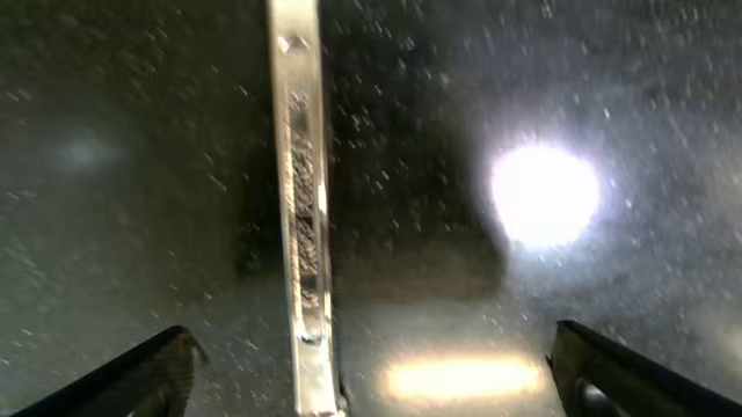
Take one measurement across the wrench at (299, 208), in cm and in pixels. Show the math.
Actual span ≈ 1.4 cm
Opposite edges: (281, 210), (327, 207)
Span in the image = sqrt((327 - 281)^2 + (210 - 207)^2) = 46 px
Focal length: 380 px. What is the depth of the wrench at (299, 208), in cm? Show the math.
Distance from the camera = focal length * actual span / span in the image = 380 * 1.4 / 46 = 11.6 cm
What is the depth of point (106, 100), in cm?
10.4
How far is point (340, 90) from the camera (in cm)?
10.2
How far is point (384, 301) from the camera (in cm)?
12.2
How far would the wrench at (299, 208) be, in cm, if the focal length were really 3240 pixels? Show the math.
Distance from the camera = focal length * actual span / span in the image = 3240 * 1.4 / 46 = 98.6 cm
